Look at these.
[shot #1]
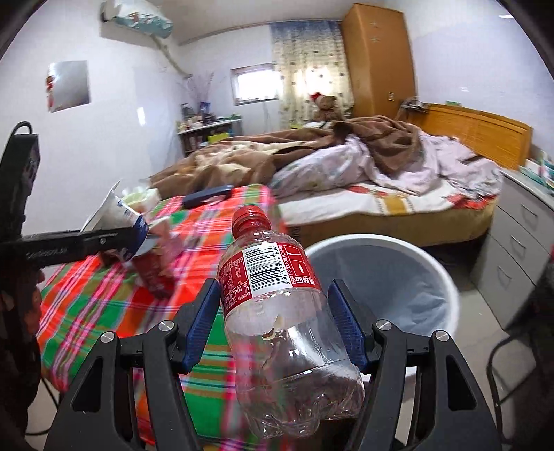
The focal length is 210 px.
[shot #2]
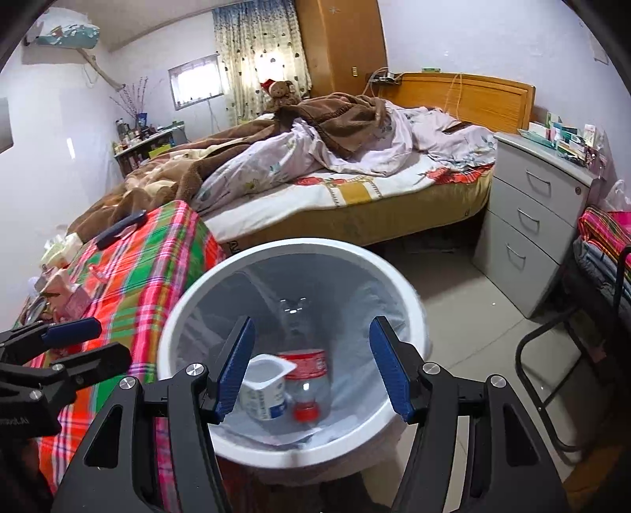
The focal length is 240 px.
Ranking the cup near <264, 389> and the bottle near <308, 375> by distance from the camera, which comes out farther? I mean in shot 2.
The bottle.
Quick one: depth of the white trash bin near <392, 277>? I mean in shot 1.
~0.31 m.
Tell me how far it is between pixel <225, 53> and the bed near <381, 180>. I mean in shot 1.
~2.70 m.
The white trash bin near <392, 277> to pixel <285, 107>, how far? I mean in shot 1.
~2.64 m.
